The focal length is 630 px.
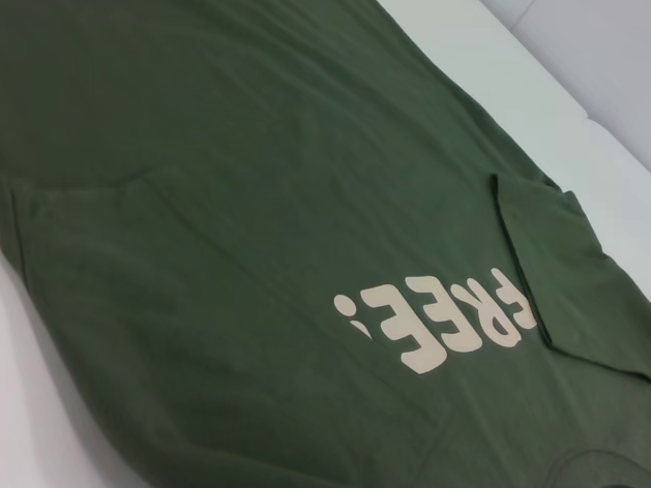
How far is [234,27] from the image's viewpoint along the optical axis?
0.475m

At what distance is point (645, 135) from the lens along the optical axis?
0.868 meters

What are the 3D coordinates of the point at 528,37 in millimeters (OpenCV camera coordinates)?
(309, -315, 976)

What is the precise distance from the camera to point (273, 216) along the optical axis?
34.2 cm

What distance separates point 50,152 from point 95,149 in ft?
0.076

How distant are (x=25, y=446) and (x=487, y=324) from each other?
267 millimetres

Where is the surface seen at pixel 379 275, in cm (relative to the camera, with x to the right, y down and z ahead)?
(3.0, 1.8, 35.7)

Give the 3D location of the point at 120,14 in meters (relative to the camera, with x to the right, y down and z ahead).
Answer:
(-0.130, -0.145, 0.402)

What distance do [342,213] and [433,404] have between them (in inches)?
5.06

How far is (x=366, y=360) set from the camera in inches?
11.93

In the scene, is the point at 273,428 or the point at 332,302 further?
the point at 332,302

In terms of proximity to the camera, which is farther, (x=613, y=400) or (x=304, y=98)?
(x=304, y=98)

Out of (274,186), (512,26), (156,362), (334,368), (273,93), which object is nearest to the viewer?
(156,362)

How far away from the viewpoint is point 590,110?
0.917 m

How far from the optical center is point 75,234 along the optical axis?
10.18 inches

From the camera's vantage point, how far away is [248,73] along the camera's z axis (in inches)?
17.22

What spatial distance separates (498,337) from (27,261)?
26.2 cm

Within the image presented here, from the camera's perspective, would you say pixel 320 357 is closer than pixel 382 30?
Yes

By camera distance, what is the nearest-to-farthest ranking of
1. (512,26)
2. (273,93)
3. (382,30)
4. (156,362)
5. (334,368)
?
(156,362) → (334,368) → (273,93) → (382,30) → (512,26)

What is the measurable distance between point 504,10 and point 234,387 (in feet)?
3.007

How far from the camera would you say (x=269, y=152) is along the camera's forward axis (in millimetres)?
384

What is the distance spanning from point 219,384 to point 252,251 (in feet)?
0.273

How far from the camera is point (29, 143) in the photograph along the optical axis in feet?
0.928
